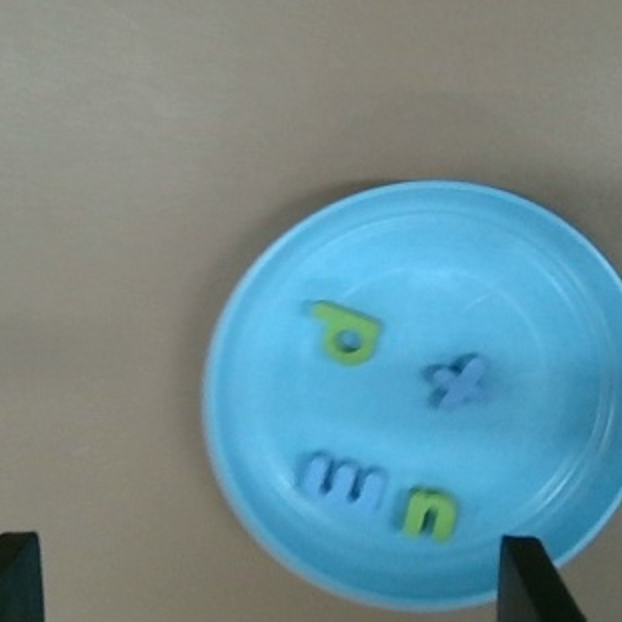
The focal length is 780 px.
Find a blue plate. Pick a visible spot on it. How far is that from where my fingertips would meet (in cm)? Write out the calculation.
Where the fingertips would meet: at (269, 579), depth ~ 16.4 cm
Blue plate: at (429, 383), depth ~ 36.8 cm
Forward = object depth - fingertip depth = 36.8 - 16.4 = 20.4 cm
Right of the fingertips ~ 6.3 cm
Down from the fingertips ~ -1.7 cm
Straight-line distance = sqrt(forward**2 + right**2 + down**2) = sqrt(20.4**2 + 6.3**2 + (-1.7)**2) = 21.4 cm
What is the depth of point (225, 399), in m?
0.354
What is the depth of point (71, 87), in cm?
34.8
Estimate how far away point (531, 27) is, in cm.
34.3
